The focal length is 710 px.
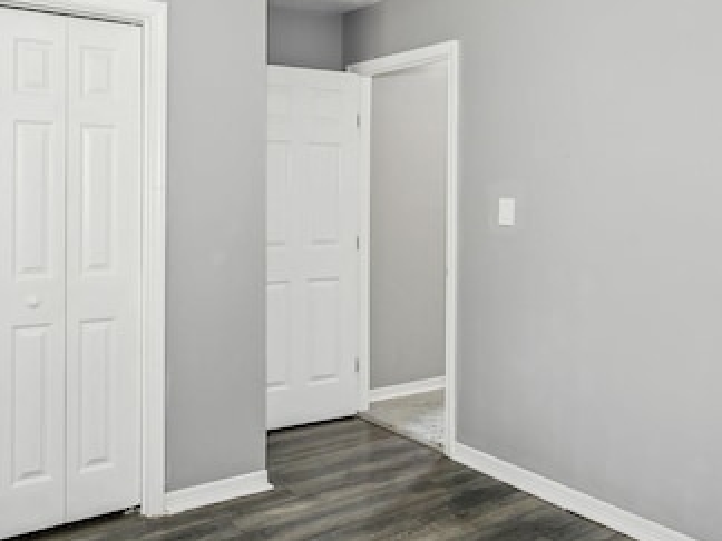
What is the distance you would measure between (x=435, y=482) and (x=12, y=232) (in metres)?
2.19

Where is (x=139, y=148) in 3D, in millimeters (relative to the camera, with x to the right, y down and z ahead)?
(-938, -519, 2927)

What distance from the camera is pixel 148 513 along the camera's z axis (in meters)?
3.05

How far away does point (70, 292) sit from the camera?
2832mm

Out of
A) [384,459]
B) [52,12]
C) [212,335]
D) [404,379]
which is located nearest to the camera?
[52,12]

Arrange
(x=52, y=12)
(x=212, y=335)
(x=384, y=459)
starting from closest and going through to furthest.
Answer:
1. (x=52, y=12)
2. (x=212, y=335)
3. (x=384, y=459)

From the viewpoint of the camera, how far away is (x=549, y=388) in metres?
3.31

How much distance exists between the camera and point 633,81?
9.44 feet

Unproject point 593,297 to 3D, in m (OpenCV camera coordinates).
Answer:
(0.98, 0.10, 3.10)

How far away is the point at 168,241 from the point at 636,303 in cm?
193

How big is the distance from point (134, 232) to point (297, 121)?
1.47 meters

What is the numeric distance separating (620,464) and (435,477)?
2.90 ft

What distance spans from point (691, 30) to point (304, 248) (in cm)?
233

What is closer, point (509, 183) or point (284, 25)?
point (509, 183)

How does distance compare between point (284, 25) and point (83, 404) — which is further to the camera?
point (284, 25)

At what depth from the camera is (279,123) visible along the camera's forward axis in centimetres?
404

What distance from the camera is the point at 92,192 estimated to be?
2.84m

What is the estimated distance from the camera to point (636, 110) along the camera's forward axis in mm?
2886

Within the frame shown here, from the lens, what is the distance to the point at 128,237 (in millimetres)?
2945

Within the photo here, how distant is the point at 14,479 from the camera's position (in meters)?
2.77

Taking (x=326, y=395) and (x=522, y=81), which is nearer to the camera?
(x=522, y=81)

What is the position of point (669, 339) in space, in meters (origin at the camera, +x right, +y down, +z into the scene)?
(1.18, 0.25, 2.85)

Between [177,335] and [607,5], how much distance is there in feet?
7.46
